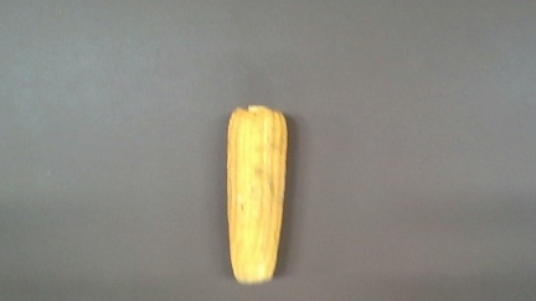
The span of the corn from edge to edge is forty-eight millimetres.
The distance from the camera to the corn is four hundred two millimetres.
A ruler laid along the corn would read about one hundred fifty-six millimetres.
